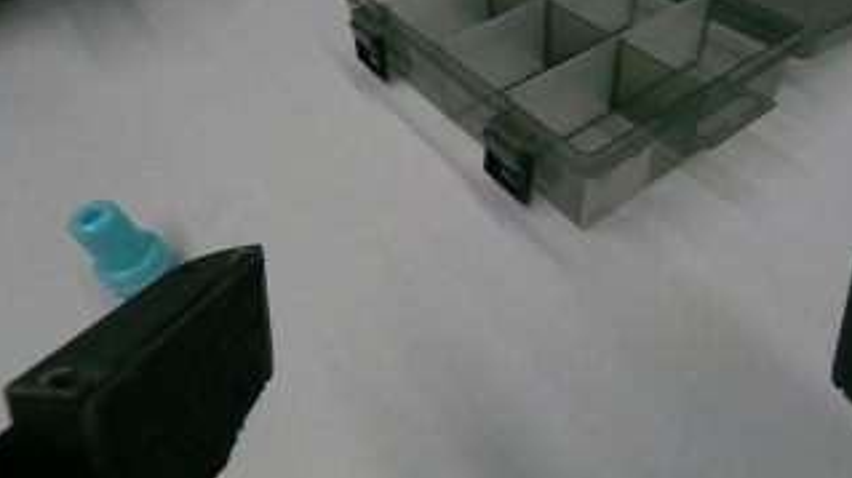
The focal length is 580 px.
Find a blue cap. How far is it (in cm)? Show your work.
Position in the image: (129, 255)
Opposite edges: (94, 269), (135, 227)
Span in pixels = √((135 - 94)² + (269 - 227)²) = 59 px
Real span ≈ 2.2 cm
Distance = focal length · real span / span in pixels = 580 · 2.2 / 59 = 21.6 cm
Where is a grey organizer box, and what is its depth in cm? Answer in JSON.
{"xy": [594, 36], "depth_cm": 26.3}
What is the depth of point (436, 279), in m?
0.225
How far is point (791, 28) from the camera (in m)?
0.252
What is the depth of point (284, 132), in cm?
29.2
